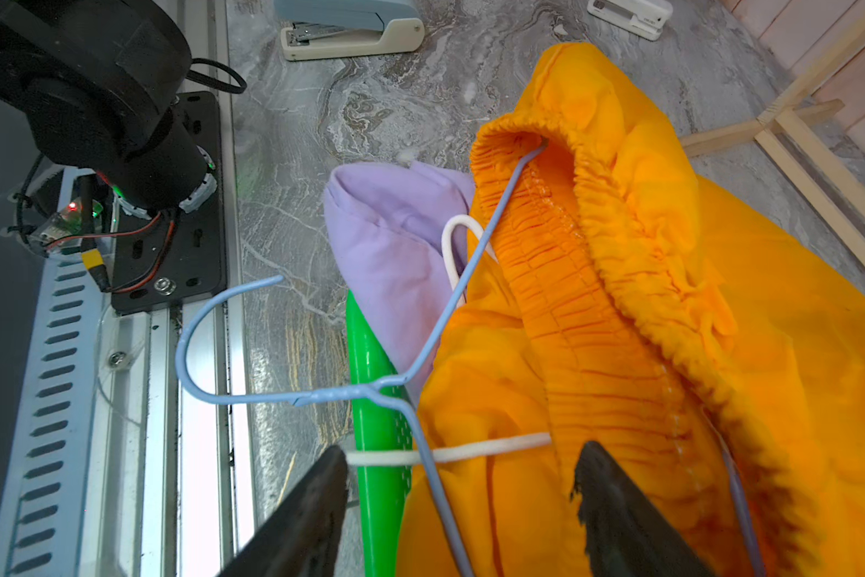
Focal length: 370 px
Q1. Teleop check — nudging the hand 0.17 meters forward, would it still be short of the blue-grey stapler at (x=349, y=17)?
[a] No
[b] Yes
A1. [b]

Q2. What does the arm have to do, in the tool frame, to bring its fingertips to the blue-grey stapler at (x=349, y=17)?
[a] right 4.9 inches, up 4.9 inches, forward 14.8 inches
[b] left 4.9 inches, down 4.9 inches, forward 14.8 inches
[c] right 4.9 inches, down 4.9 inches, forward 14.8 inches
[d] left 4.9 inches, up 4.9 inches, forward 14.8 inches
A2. [d]

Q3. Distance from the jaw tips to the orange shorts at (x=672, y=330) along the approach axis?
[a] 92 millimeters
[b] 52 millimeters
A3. [b]

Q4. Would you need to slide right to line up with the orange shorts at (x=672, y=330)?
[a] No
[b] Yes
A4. [b]

